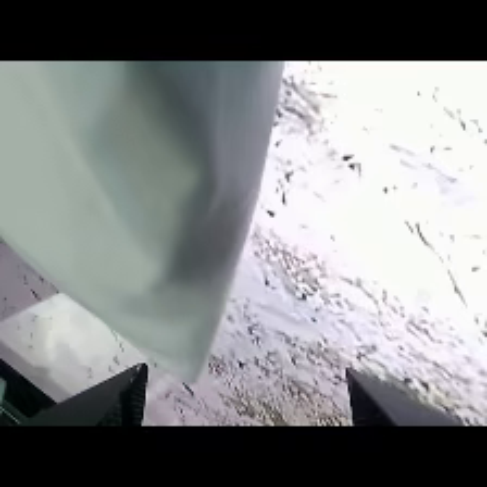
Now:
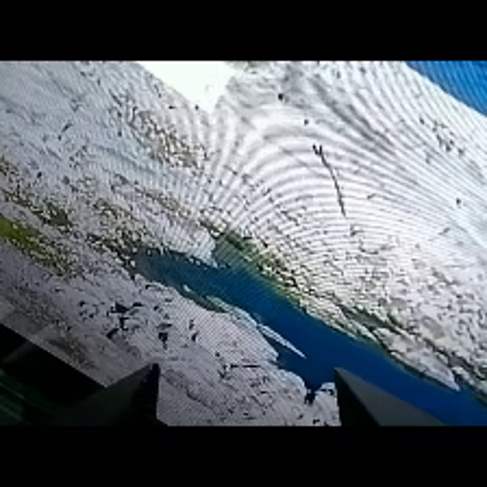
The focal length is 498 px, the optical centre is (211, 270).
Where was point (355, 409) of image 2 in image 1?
on the gripper
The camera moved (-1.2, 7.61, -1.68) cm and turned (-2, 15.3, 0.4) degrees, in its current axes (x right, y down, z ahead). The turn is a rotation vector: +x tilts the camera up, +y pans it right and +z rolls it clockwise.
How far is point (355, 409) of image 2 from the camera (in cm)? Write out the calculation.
Same point in image 1: it moves with the camera, so can't triangulate
Depth ≈ 16.6 cm
